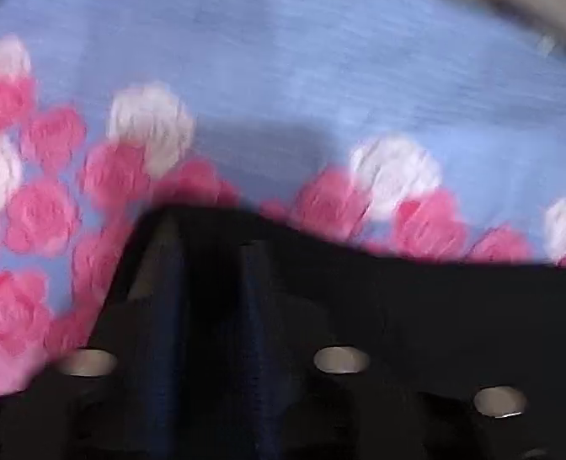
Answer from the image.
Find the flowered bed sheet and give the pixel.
<4, 39>
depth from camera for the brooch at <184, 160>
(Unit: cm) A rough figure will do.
I can't find the brooch in this picture.
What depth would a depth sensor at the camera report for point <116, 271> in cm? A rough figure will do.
About 19 centimeters
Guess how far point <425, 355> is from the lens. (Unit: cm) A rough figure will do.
About 18 centimeters
